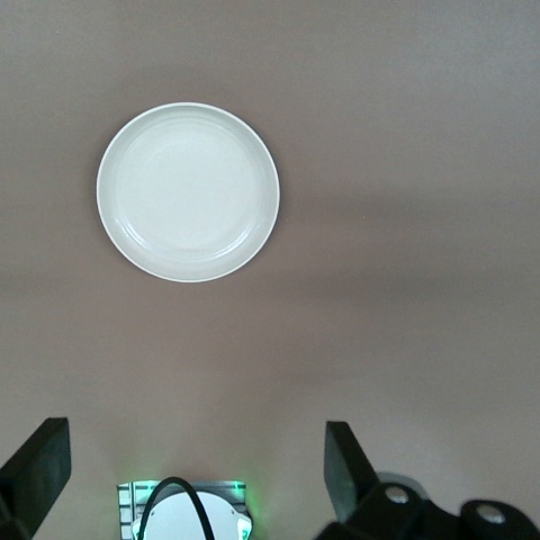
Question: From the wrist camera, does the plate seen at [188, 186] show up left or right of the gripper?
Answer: left

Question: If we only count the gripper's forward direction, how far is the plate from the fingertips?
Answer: approximately 34.1 centimetres

